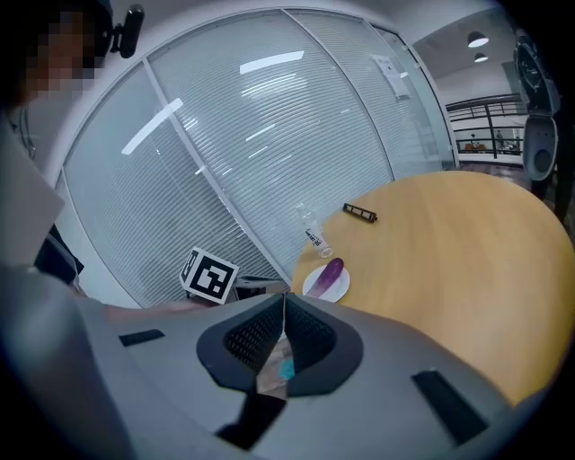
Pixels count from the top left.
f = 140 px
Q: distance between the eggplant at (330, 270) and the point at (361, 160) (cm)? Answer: About 79.8 cm
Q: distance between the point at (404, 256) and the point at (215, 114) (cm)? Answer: About 101.3 cm
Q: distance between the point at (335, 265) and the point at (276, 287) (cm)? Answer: About 21.0 cm
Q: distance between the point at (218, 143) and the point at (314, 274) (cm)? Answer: About 76.3 cm
